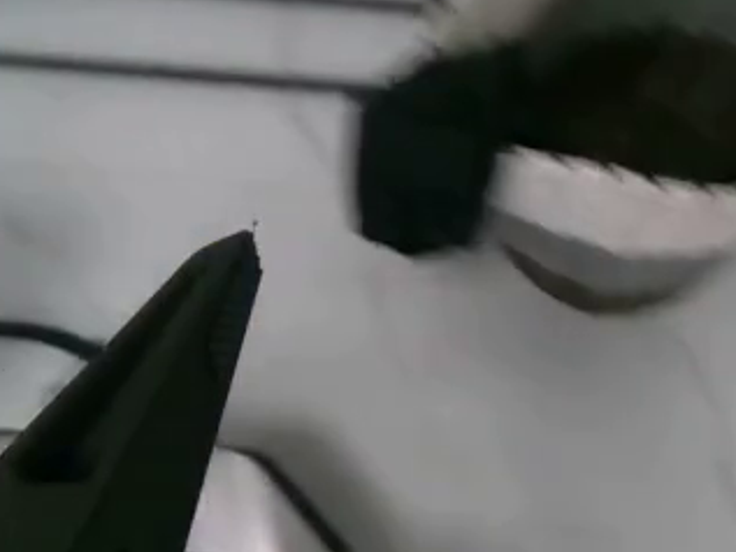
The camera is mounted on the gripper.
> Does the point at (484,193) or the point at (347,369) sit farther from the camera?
the point at (347,369)
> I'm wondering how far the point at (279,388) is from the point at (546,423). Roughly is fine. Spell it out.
thirty-three centimetres
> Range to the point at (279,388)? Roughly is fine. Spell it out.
ninety-five centimetres
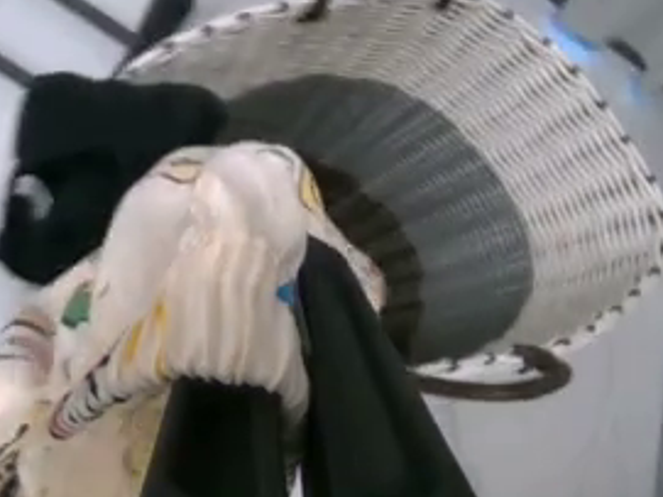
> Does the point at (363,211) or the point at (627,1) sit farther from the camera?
the point at (627,1)
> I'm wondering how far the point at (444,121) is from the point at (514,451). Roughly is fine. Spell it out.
fifty-five centimetres
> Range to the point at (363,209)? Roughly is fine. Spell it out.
ninety-eight centimetres
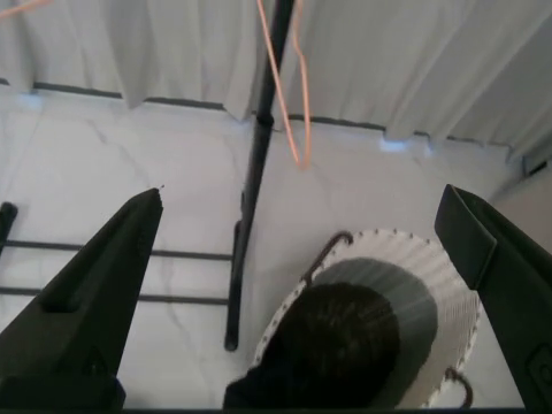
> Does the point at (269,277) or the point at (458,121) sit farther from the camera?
the point at (458,121)
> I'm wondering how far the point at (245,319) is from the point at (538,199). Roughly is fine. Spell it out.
one hundred nine centimetres
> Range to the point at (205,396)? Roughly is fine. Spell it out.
one hundred centimetres
